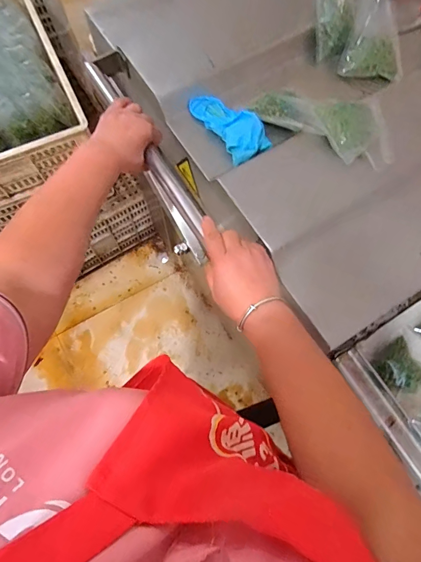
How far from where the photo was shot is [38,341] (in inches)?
13.64

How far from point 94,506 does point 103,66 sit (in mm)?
638

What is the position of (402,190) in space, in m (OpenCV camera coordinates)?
(0.274, -0.128, 0.521)

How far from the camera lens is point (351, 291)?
477mm

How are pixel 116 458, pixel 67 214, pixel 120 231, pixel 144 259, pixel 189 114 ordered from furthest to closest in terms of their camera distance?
pixel 144 259 > pixel 120 231 > pixel 189 114 > pixel 67 214 > pixel 116 458

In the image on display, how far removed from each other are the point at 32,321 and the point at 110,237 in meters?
1.052

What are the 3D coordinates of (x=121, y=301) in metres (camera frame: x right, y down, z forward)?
(-0.355, 0.080, 1.450)

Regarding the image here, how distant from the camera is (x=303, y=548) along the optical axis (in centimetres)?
18.9

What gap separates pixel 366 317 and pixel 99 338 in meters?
1.149

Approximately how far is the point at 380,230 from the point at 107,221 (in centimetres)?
96.8

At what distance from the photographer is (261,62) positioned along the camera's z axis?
1.929 feet

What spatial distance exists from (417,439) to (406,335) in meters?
0.150

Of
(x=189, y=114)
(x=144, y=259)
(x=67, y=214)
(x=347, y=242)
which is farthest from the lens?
(x=144, y=259)

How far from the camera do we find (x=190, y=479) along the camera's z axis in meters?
0.225

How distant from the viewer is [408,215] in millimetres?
511

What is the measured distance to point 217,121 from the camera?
547 millimetres

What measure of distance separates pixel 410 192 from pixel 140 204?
3.137 feet

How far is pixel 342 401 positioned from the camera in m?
0.330

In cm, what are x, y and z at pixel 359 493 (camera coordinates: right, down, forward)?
(11.5, 16.5, 28.2)

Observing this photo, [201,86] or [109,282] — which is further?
[109,282]

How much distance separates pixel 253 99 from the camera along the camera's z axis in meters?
0.570

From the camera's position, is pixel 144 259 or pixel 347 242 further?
pixel 144 259
